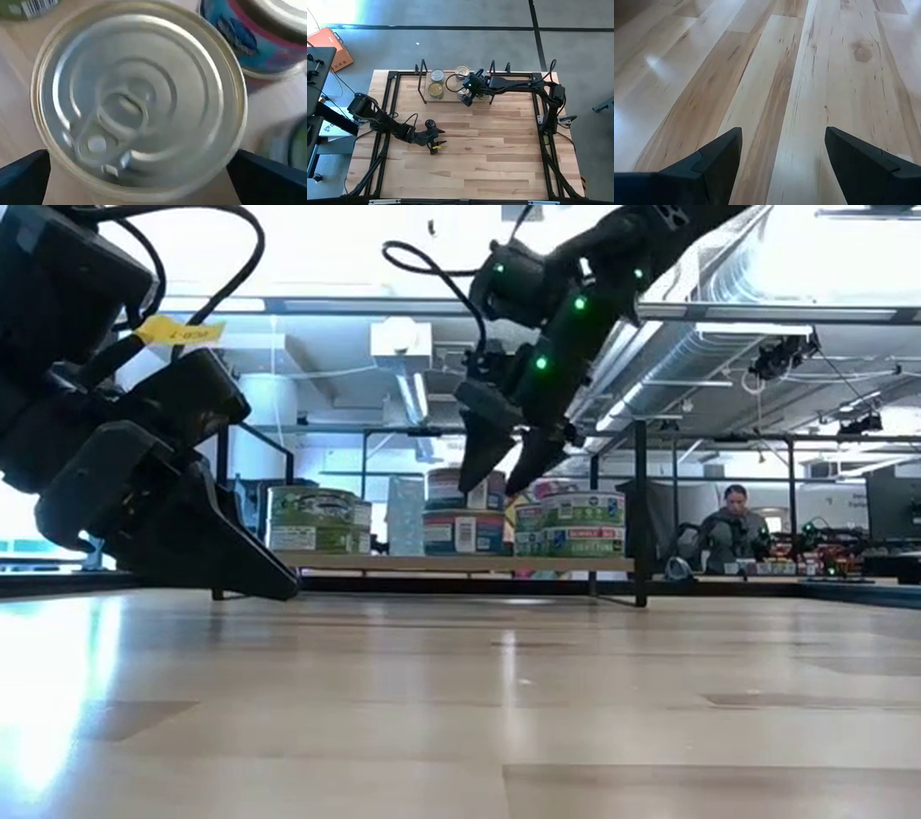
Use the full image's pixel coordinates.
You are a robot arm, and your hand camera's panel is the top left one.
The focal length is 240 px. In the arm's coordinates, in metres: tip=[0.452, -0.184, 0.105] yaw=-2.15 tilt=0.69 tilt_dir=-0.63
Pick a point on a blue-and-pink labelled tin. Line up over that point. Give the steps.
Blue-and-pink labelled tin: pixel (265, 33)
Going straight down, the gripper lands at: (141, 158)
Gap right in the image ≈ 0.066 m
Gap up in the image ≈ 0.066 m
Image right, in the arm's axes = (cos(yaw), sin(yaw)) = (cos(-2.15), sin(-2.15)) = (-0.547, -0.837)
Image up, in the arm's axes = (-sin(yaw), cos(yaw)) = (0.837, -0.547)
Move = gap right · image right + gap up · image up = 0.066 · (-0.547, -0.837) + 0.066 · (0.837, -0.547) = (0.019, -0.091) m
Target = tip + move = (0.452, -0.184) + (0.019, -0.091) = (0.471, -0.275) m
Length of the move = √(0.019² + (-0.091)²) = 0.093 m
Lined up already (within 0.02 m)? 0.093 ≥ 0.02, so no
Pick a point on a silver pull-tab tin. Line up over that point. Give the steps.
Silver pull-tab tin: pixel (137, 94)
Going straight down, the gripper lands at: (141, 158)
Gap right in the image ≈ -0.003 m
Gap up in the image ≈ 0.024 m
Image right, in the arm's axes = (cos(yaw), sin(yaw)) = (cos(-2.15), sin(-2.15)) = (-0.547, -0.837)
Image up, in the arm's axes = (-sin(yaw), cos(yaw)) = (0.837, -0.547)
Move = gap right · image right + gap up · image up = -0.003 · (-0.547, -0.837) + 0.024 · (0.837, -0.547) = (0.022, -0.011) m
Target = tip + move = (0.452, -0.184) + (0.022, -0.011) = (0.474, -0.195) m
Length of the move = √(0.022² + (-0.011)²) = 0.025 m
Lined up already (within 0.02 m)? 0.025 ≥ 0.02, so no
